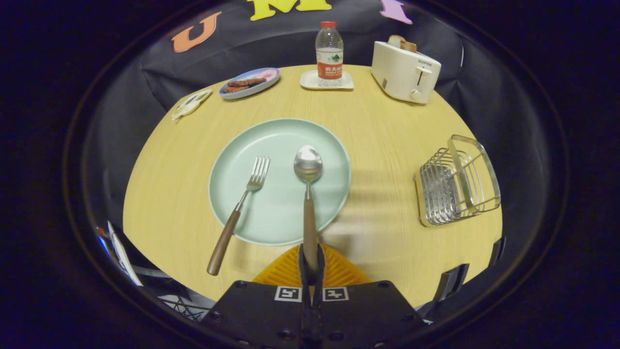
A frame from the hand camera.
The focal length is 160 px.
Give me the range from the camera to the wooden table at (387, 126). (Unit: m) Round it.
0.26 m
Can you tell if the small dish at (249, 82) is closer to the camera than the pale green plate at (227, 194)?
no
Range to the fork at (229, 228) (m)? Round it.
0.14 m
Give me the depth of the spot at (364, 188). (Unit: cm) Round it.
20 cm
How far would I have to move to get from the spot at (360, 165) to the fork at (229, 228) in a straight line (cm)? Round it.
20 cm
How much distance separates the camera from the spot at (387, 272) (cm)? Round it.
14 cm
